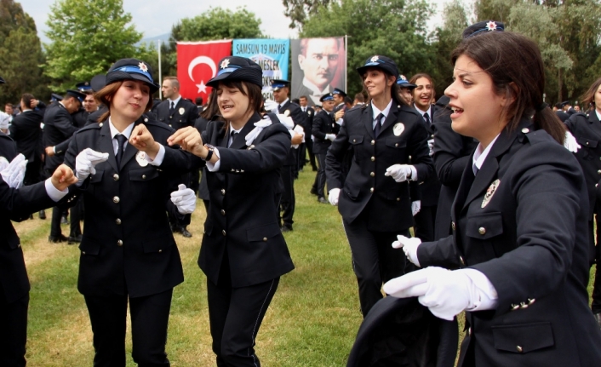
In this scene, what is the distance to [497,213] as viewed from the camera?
177 cm

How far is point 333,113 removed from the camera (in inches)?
516

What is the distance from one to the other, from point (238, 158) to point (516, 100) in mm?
1528

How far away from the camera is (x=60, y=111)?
857 centimetres

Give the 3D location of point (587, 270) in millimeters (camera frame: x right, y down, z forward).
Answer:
(969, 293, 1828)

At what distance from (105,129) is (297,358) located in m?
2.41

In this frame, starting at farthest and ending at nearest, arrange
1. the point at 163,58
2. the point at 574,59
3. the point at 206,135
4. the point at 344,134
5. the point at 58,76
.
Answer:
the point at 163,58 → the point at 58,76 → the point at 574,59 → the point at 344,134 → the point at 206,135

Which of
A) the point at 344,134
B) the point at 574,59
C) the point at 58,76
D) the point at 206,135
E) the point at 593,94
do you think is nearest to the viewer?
the point at 206,135

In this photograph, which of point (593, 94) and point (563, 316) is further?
point (593, 94)

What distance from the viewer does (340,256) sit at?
7.42m

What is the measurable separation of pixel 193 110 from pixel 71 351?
6709 millimetres

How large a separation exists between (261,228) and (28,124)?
8.33 metres

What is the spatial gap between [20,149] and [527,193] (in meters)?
10.2

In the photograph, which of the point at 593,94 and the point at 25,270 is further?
the point at 593,94

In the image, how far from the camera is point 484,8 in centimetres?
3606

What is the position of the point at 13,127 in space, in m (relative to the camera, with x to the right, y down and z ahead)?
(-5.32, -1.04, 10.05)

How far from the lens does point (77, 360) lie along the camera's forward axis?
4.48 m

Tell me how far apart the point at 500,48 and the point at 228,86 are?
6.01 feet

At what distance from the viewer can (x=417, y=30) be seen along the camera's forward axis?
3931 cm

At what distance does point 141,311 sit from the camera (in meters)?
3.14

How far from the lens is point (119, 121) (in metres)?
3.27

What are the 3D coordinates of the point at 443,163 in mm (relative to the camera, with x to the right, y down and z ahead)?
(1048, -149, 3961)

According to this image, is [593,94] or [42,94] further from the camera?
[42,94]
